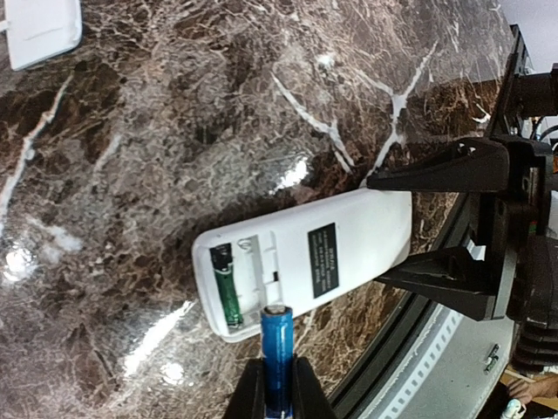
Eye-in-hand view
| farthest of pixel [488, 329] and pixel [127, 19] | pixel [488, 329] |
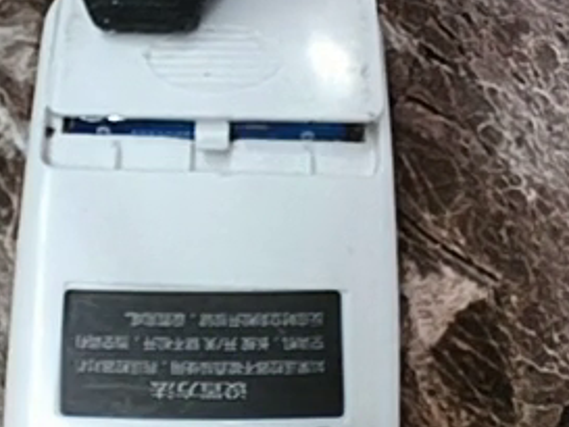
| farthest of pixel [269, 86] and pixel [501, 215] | pixel [501, 215] |
